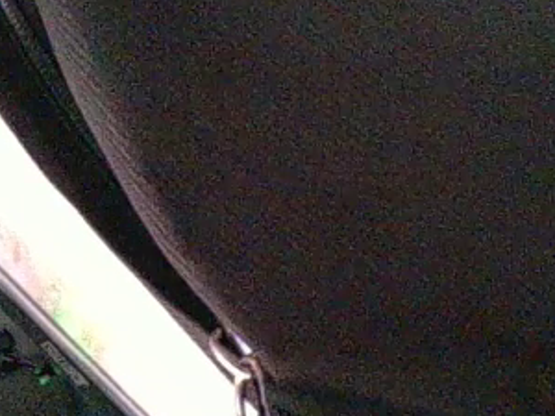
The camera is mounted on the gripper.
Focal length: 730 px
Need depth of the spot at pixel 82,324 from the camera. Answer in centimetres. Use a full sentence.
Relative to the camera, the spot at pixel 82,324 sits at a depth of 38.9 cm.
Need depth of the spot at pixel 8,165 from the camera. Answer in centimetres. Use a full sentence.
Relative to the camera, the spot at pixel 8,165 sits at a depth of 41.0 cm.
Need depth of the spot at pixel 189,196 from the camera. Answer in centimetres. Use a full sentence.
Relative to the camera, the spot at pixel 189,196 sits at a depth of 12.4 cm.
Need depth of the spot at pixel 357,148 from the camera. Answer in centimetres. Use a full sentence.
Relative to the camera, the spot at pixel 357,148 sits at a depth of 11.2 cm.
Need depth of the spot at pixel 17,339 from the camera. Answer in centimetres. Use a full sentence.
Relative to the camera, the spot at pixel 17,339 sits at a depth of 43.9 cm.
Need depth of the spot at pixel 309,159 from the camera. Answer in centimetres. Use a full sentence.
Relative to the camera, the spot at pixel 309,159 sits at a depth of 11.6 cm.
